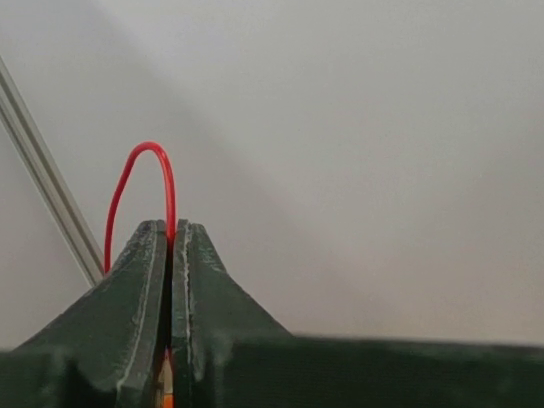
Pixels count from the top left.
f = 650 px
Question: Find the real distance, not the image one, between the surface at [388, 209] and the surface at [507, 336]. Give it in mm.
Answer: 178 mm.

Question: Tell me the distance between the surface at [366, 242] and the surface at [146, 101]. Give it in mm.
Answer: 291 mm.

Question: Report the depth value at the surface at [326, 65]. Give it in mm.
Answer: 589 mm.

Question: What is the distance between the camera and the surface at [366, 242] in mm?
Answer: 710 mm.

